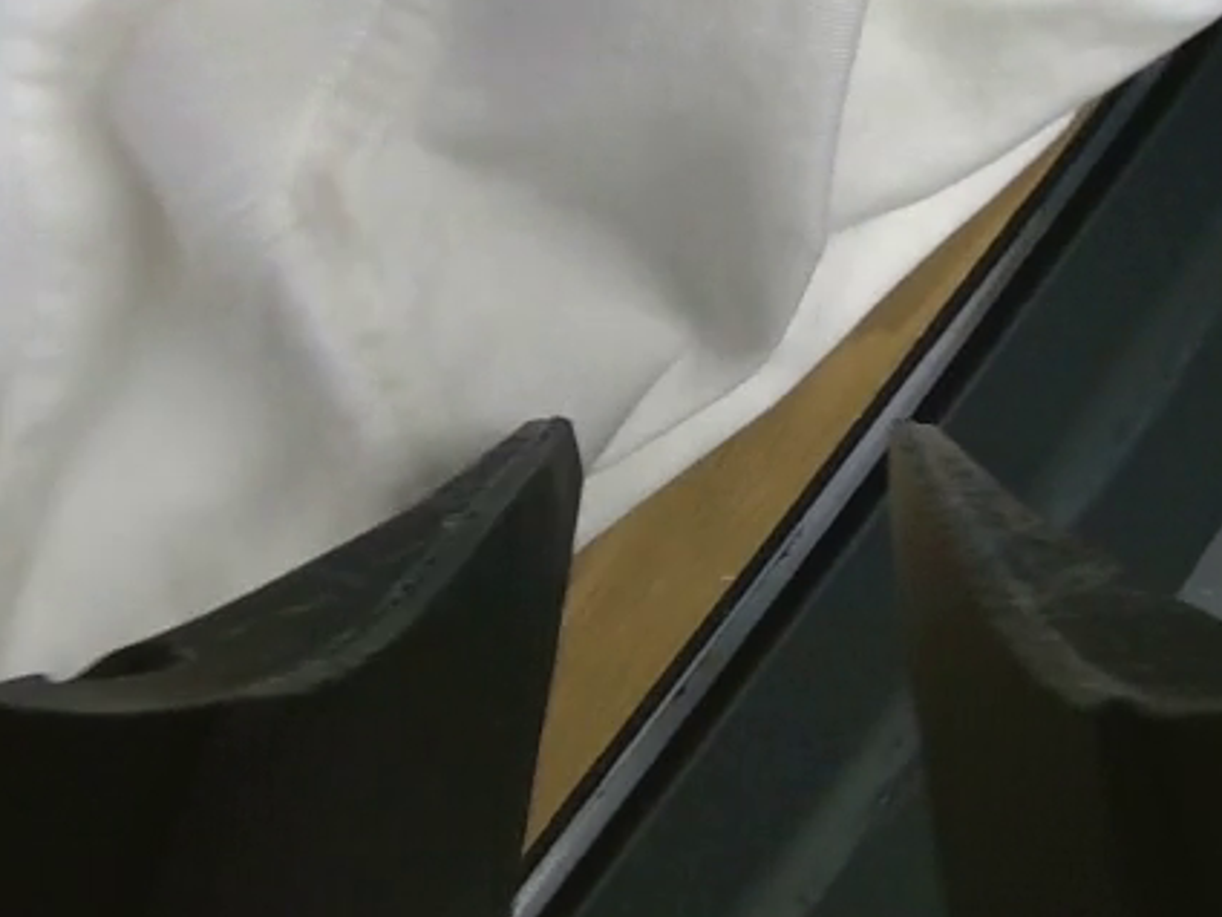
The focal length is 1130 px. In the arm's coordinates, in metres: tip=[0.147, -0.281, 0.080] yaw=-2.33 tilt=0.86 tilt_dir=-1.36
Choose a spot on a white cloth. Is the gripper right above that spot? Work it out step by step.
White cloth: at (402, 41)
Where the gripper would land: (620, 384)
Offset right in the image ~ -0.029 m
Offset up in the image ~ 0.052 m
Image right, in the arm's axes = (cos(yaw), sin(yaw)) = (cos(-2.33), sin(-2.33)) = (-0.688, -0.725)
Image up, in the arm's axes = (-sin(yaw), cos(yaw)) = (0.725, -0.688)
Move = offset right * image right + offset up * image up = -0.029 * (-0.688, -0.725) + 0.052 * (0.725, -0.688) = (0.058, -0.015) m
Target = tip + move = (0.147, -0.281) + (0.058, -0.015) = (0.205, -0.296) m
Length of the move = sqrt(0.058**2 + (-0.015)**2) = 0.060 m
Lined up (within 0.02 m)? 0.060 >= 0.02, so no
